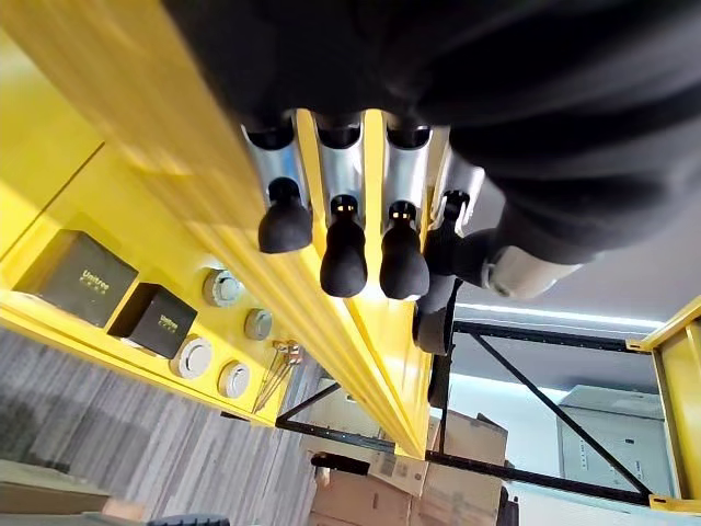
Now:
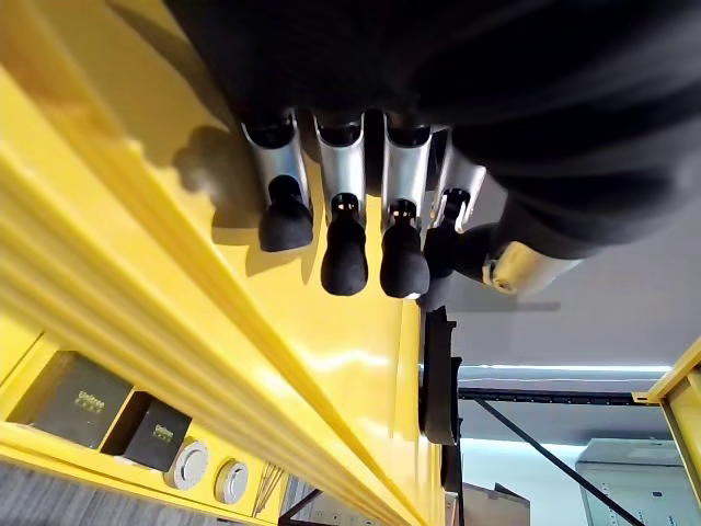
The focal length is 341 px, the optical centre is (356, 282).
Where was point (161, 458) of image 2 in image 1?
[166, 346]
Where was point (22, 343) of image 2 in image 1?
[24, 216]
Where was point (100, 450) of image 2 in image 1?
[106, 331]
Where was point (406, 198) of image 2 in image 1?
on the gripper
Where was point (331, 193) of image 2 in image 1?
on the gripper
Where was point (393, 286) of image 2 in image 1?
on the gripper
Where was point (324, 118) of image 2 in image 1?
on the gripper
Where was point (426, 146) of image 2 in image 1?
on the gripper
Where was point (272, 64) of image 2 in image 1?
on the gripper
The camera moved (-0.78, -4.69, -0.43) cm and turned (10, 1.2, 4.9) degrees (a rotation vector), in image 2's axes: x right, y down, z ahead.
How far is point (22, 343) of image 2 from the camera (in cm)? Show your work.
Match in image 1: (24, 216)
Lens distortion: small
With the camera's turn undone = (24, 216) rotated by (-10, -1.2, -4.9) degrees = (12, 305)
Shift in y = 305 − 343 = -38 px
Pixels from centre = 305 − 282 = 23 px
Depth = (focal length × move down − pixels from centre × move ahead) / shift = (341 × (-4.69) − 23 × (-0.43)) / (-38) = (-1599.29 − (-9.89)) / (-38) = -1589.4 / (-38) = 41.8 cm
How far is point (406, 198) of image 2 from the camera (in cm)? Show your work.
Match in image 1: it moves with the camera, so can't triangulate
Depth by eye ≈ 10.3 cm
